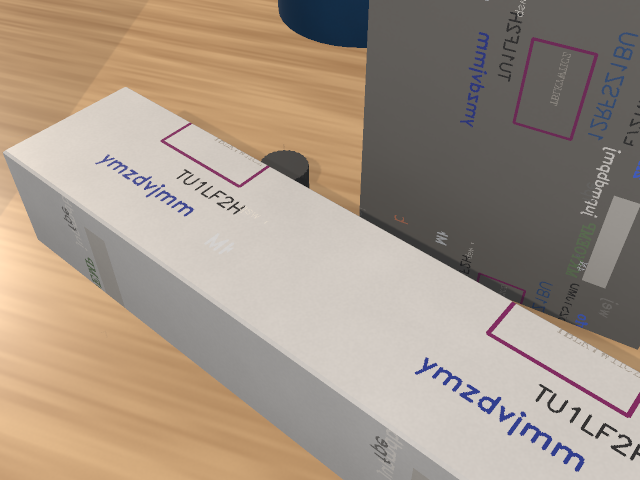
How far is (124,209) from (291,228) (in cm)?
4.7

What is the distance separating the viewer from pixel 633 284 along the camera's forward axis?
19.1 cm

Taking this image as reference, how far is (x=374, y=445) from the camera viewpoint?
0.154m

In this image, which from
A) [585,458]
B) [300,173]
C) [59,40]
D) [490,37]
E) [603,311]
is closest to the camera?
[585,458]

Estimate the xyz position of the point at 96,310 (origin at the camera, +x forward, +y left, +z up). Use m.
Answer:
(0.218, 0.069, -0.022)

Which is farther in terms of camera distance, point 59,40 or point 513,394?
point 59,40

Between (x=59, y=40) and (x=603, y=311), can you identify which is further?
(x=59, y=40)

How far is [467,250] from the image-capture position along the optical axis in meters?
0.215

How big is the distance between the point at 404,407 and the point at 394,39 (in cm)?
9.3

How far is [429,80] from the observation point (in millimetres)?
183

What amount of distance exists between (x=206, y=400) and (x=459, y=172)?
95 mm

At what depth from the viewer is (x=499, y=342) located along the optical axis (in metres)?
0.160

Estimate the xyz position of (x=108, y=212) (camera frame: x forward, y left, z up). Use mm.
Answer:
(192, 58, 8)

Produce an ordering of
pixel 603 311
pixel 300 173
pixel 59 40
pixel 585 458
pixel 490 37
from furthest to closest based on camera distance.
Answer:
pixel 59 40 → pixel 300 173 → pixel 603 311 → pixel 490 37 → pixel 585 458

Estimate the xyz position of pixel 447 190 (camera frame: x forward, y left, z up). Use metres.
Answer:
(0.204, -0.037, 0.014)

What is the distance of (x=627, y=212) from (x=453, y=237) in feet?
0.172

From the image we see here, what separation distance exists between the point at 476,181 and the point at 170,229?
8.5 centimetres

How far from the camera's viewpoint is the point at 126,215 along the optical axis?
19.1 cm

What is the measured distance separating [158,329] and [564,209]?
12.0cm

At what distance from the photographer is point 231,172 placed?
204 millimetres

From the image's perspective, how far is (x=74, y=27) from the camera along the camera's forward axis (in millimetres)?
345

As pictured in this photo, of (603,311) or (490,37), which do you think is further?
(603,311)

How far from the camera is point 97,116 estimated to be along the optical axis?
8.83 inches
